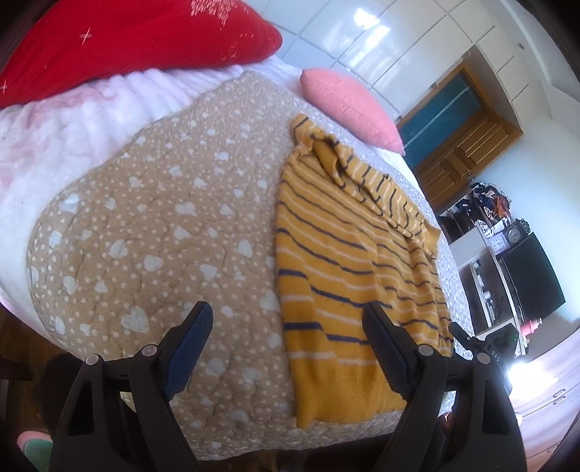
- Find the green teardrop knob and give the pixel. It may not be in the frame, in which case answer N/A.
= N/A
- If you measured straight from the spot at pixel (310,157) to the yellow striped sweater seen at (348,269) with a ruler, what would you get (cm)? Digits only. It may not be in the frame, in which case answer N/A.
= 19.1
